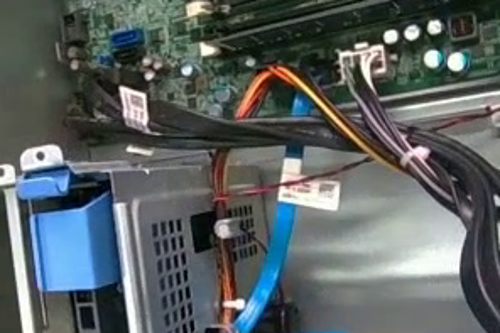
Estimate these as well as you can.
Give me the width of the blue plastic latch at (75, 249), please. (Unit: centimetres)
It measures about 2.8 centimeters.
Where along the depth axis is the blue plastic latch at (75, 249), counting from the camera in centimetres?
21.9 centimeters or so.
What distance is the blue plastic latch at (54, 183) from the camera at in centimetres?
Maybe 21.5 centimeters.
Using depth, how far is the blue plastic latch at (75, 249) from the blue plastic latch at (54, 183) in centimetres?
Close to 2.3 centimeters.
